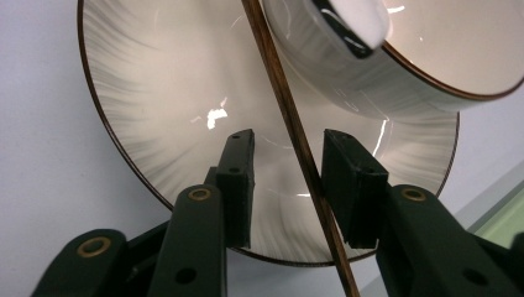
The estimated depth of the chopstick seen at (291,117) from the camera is 86 mm.
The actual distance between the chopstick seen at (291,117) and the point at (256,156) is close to 43 mm.
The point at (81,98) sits 108 mm from the camera.
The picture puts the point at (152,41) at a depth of 114 mm.
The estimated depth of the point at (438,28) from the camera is 134 mm.
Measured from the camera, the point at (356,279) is 140 mm away.
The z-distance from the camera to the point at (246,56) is 133 mm.
